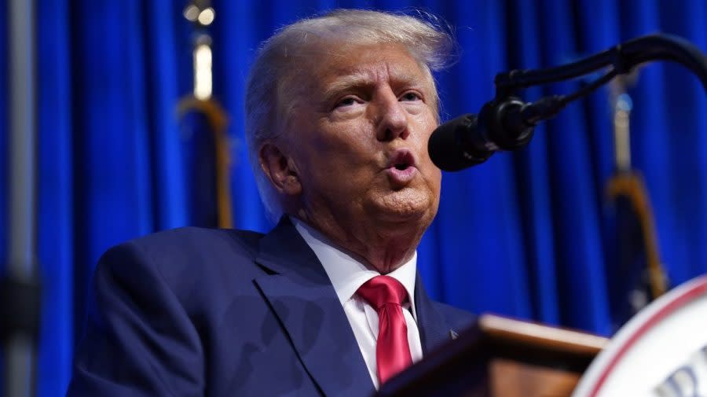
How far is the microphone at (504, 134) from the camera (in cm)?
345.7
